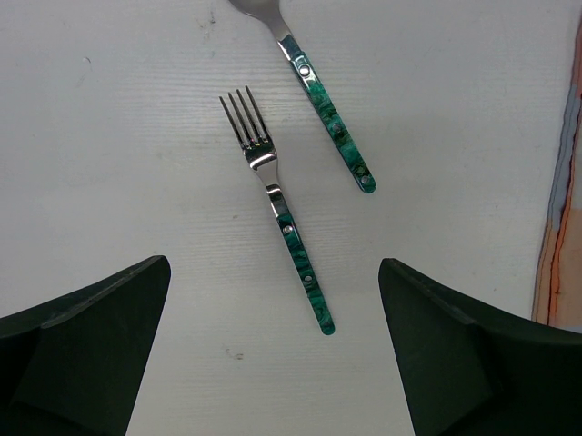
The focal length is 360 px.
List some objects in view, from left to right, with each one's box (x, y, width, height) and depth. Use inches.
- fork with green handle: [220, 87, 115, 248], 10.6 in
- spoon with green handle: [229, 0, 147, 193], 10.7 in
- orange striped cloth: [533, 25, 49, 307], 11.9 in

